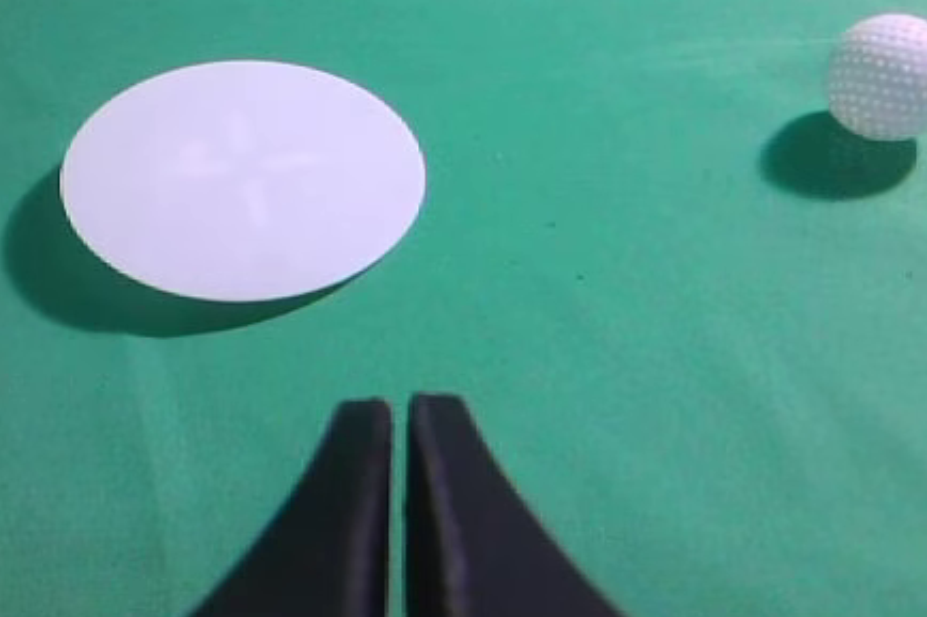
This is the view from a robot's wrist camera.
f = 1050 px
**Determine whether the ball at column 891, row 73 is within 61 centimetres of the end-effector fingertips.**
Yes.

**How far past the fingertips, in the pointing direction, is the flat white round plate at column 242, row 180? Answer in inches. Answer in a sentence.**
Ignoring sideways offset, the flat white round plate at column 242, row 180 is ahead of the fingertips along the approach axis by 8.7 inches.

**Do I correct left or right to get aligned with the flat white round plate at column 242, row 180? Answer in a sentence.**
In this image, the flat white round plate at column 242, row 180 sits on the gripper's left.

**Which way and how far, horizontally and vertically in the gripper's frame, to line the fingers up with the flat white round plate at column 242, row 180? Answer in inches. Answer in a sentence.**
The alignment correction needed for the flat white round plate at column 242, row 180 in the gripper's own frame is 2.0 inches left and 1.7 inches down.

